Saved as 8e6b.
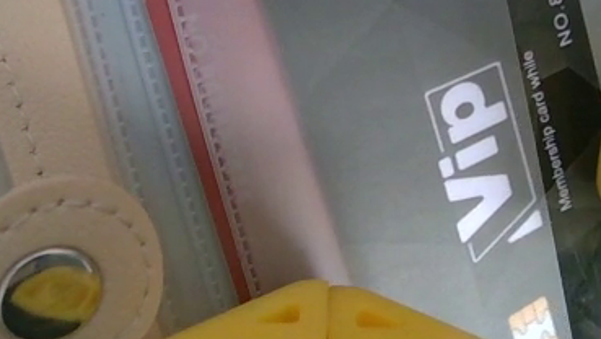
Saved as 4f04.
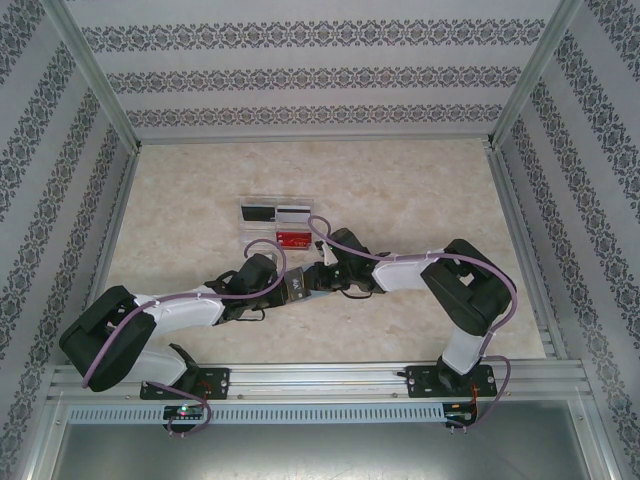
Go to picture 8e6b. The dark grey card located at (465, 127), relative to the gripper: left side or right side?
right

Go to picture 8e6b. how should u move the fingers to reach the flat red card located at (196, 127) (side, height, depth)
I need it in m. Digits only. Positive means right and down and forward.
-0.018, -0.029, 0.006

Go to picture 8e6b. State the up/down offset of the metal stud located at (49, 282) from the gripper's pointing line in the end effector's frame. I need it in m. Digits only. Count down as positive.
-0.014

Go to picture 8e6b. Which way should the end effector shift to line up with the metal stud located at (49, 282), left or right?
left

